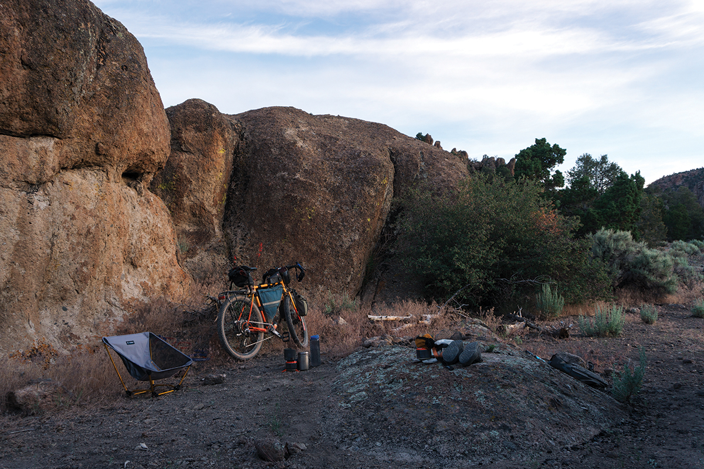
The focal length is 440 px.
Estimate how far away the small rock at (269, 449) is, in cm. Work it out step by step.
Edge pixels: (255, 447), (284, 447)
Actual span ~ 22.0 cm
Apparent span = 284 - 255 = 29 px
Distance = focal length * actual span / apparent span = 440 * 22.0 / 29 = 333.8 cm
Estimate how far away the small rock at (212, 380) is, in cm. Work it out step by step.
Edge pixels: (202, 379), (225, 379)
Actual span ~ 29.5 cm
Apparent span = 225 - 202 = 23 px
Distance = focal length * actual span / apparent span = 440 * 29.5 / 23 = 564.3 cm
